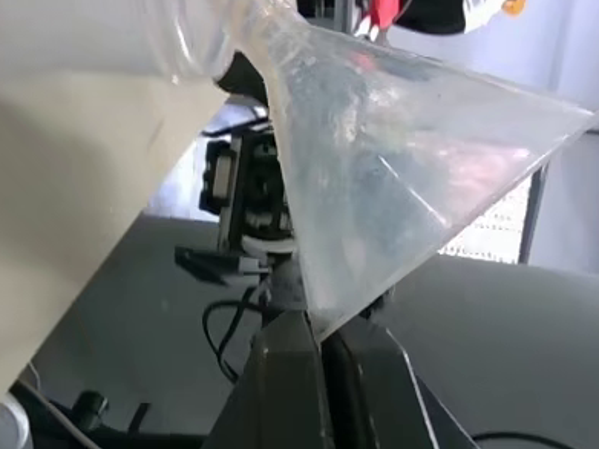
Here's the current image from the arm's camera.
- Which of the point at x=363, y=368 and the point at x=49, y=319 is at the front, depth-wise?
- From the camera's viewpoint, the closer of the point at x=363, y=368 and the point at x=49, y=319 is the point at x=363, y=368.
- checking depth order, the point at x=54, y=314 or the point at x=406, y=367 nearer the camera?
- Comparing the point at x=54, y=314 and the point at x=406, y=367, the smaller distance from the camera belongs to the point at x=406, y=367.
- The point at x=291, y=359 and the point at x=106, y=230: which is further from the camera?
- Of the point at x=291, y=359 and the point at x=106, y=230, the one farther from the camera is the point at x=106, y=230.
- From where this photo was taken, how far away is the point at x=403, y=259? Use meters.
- Looking through the camera, the point at x=403, y=259 is about 0.092 meters away.
